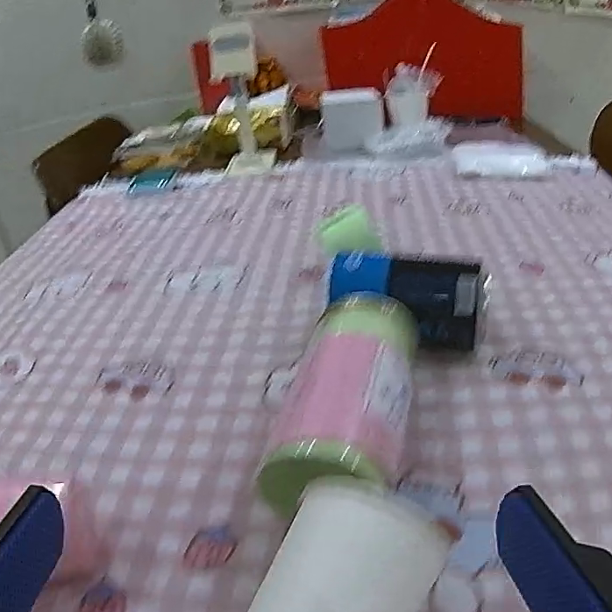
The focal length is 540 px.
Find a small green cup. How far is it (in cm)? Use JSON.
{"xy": [344, 230], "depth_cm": 46.9}
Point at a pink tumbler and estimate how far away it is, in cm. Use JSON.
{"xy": [355, 403], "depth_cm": 25.9}
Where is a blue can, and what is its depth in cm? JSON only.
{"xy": [408, 294], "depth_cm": 35.9}
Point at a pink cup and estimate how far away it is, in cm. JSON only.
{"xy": [75, 529], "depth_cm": 24.4}
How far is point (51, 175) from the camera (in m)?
0.85
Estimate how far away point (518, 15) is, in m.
1.01
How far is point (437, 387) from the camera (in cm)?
35.7
